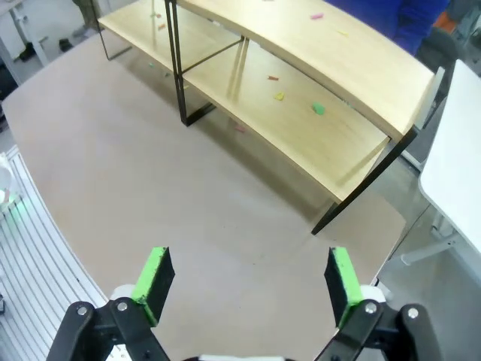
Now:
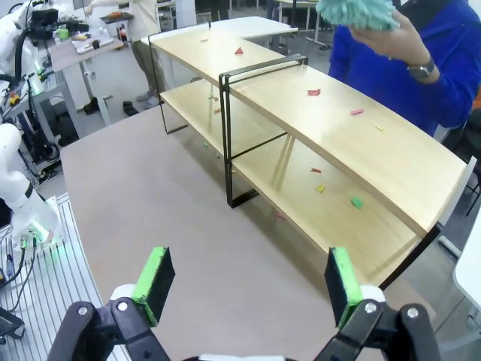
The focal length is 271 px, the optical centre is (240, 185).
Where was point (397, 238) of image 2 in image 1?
[363, 144]
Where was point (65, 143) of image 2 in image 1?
[5, 95]
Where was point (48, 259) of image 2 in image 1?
[9, 220]
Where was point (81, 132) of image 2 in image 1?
[19, 79]
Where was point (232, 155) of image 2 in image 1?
[183, 69]
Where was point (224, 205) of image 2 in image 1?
[178, 125]
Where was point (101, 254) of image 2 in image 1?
[61, 200]
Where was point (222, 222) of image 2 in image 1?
[178, 142]
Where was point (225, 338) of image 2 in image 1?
[200, 261]
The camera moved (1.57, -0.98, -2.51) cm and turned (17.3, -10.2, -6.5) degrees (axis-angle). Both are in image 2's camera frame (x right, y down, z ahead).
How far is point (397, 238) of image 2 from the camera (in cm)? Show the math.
Same point in image 1: (363, 144)
Lens distortion: too large to triangulate
Depth ≈ 44.3 cm
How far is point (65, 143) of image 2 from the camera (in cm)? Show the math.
Same point in image 1: (5, 95)
Lens distortion: too large to triangulate
Depth ≈ 204.1 cm
